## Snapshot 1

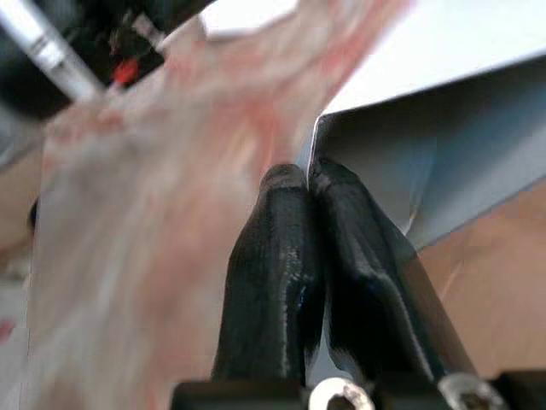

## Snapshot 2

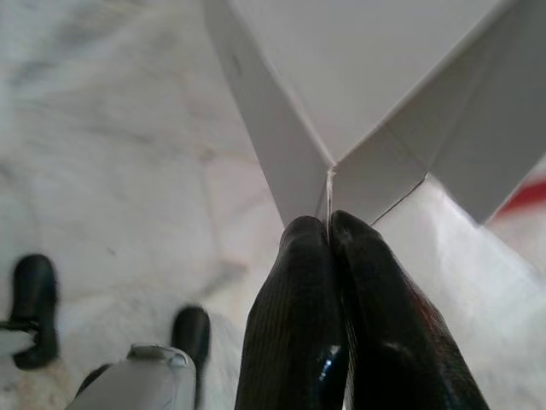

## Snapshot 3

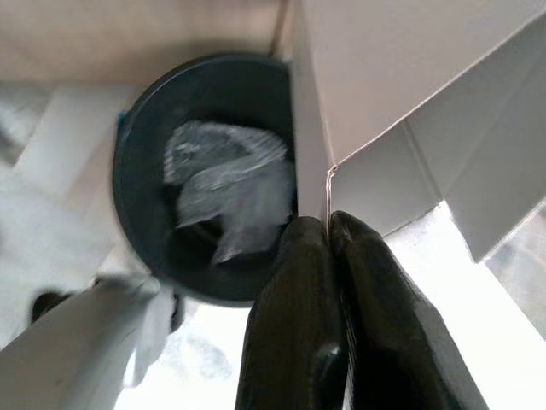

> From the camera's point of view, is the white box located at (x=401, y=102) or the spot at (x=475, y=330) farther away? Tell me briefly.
The spot at (x=475, y=330), by depth.
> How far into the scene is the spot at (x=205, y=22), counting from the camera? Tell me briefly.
Its depth is about 418 mm.
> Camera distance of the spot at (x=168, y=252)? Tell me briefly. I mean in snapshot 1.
Looks like 212 mm.
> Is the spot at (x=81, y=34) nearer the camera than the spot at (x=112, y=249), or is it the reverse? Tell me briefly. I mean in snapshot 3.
The spot at (x=81, y=34) is in front.
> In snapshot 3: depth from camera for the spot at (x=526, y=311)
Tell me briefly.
The camera is 738 mm from the spot at (x=526, y=311).
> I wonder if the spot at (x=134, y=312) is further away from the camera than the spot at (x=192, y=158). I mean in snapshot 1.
no
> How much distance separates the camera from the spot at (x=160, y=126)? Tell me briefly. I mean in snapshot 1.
Somewhere near 311 mm.
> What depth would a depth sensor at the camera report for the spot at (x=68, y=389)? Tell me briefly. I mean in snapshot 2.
The depth is 593 mm.
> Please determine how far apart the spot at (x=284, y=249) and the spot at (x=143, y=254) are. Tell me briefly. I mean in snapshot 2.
Best guess: 607 mm.
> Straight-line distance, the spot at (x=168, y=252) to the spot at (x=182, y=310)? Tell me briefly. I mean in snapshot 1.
Straight line: 43 mm.
